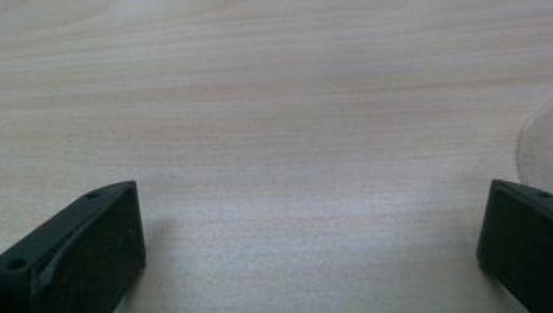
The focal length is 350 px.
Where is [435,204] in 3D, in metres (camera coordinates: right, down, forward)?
(0.048, 0.015, 0.104)

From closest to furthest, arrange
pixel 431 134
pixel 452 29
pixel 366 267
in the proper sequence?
pixel 366 267, pixel 431 134, pixel 452 29

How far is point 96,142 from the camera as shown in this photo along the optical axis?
11.4 centimetres

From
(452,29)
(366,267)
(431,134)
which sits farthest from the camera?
(452,29)

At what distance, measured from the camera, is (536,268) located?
0.232 feet

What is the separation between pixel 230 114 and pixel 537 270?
3.65 inches

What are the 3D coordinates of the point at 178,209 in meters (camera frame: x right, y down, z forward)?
(-0.029, 0.016, 0.103)

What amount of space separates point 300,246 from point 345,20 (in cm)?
9.3

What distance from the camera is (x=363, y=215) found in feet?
0.34

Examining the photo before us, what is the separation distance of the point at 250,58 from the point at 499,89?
9.0cm

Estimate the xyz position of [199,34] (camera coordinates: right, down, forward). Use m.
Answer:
(-0.030, -0.047, 0.136)

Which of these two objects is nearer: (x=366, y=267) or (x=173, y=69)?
(x=366, y=267)

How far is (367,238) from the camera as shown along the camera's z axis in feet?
0.32

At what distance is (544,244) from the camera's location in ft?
0.23

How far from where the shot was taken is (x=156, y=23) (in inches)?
5.45

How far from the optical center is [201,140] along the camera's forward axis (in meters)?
0.11

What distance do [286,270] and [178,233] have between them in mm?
33

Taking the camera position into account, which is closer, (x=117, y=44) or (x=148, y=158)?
(x=148, y=158)

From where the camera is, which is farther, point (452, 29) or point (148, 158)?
point (452, 29)

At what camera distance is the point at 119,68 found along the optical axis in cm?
12.8

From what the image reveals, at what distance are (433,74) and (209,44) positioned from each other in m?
0.08

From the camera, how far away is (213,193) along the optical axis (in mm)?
105

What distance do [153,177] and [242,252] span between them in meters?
0.04
